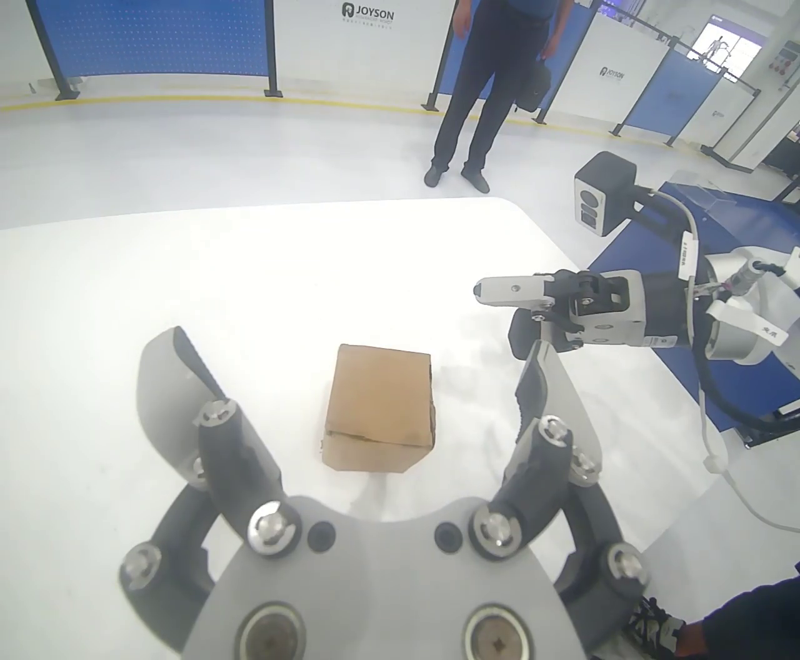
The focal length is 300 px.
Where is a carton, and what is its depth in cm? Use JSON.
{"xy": [377, 405], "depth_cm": 23.0}
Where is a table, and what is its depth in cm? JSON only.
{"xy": [251, 282], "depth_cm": 38.3}
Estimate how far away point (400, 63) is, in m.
2.49
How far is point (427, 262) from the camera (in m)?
0.47
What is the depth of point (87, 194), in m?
1.45
